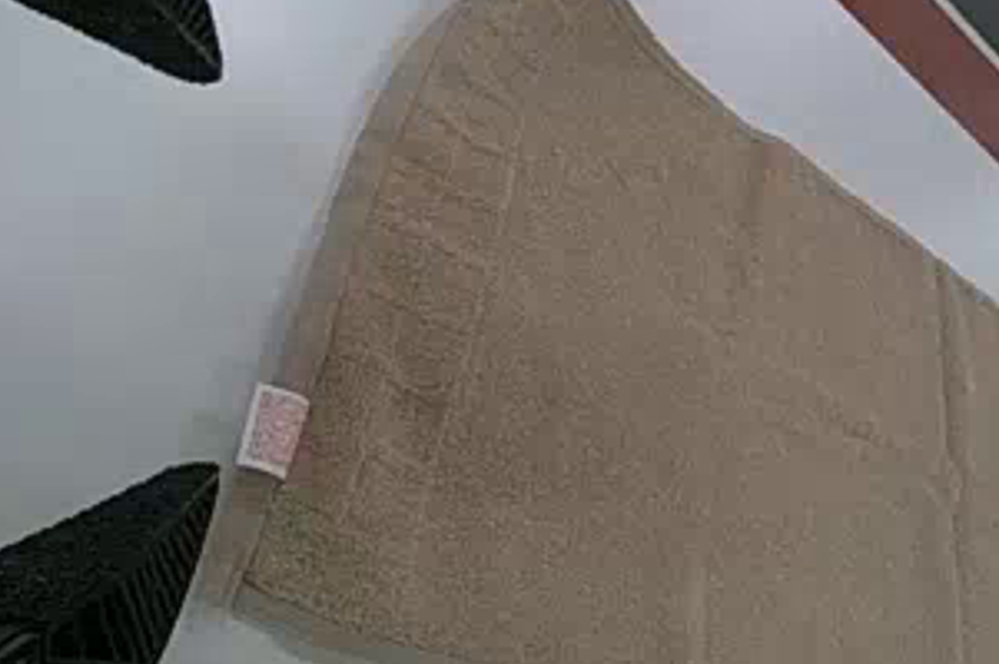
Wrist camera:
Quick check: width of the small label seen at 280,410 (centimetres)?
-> 1.7 centimetres
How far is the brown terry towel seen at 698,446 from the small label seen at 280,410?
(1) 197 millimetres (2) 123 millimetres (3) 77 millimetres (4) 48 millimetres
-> (1)
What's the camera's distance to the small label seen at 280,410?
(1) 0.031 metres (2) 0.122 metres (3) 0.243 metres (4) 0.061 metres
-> (3)
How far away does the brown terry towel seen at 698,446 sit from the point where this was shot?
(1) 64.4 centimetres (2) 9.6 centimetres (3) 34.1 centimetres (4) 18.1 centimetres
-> (3)
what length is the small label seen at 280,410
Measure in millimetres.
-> 26 millimetres
